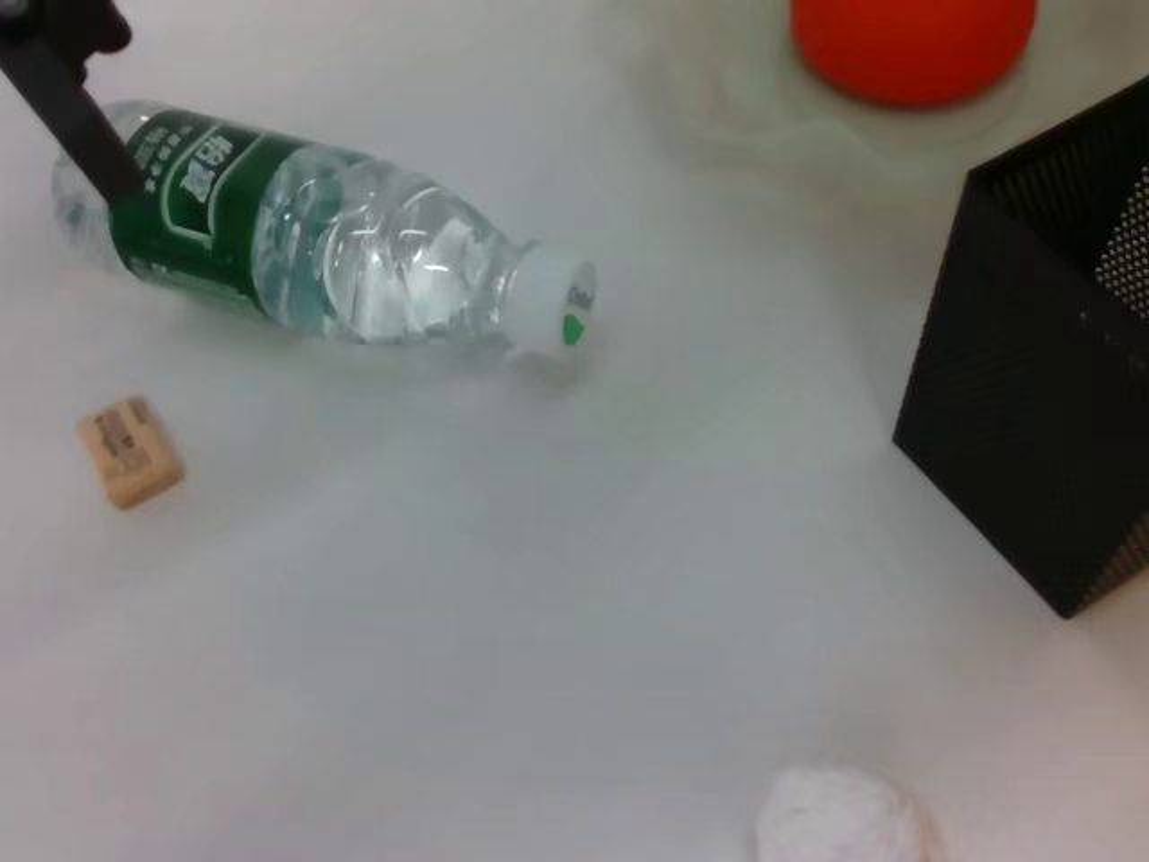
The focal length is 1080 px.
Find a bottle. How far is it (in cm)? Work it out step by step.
Position in the image: (325, 227)
Edges: (54, 174), (589, 306)
Apparent span = √((589 - 54)² + (306 - 174)²) = 551 px
Real span ≈ 18.3 cm
Distance from the camera = focal length × real span / apparent span = 1080 × 18.3 / 551 = 35.9 cm
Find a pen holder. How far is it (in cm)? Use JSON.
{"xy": [1060, 360], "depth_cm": 23.9}
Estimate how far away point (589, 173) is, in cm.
40.5
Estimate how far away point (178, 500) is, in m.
0.345
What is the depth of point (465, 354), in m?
0.366
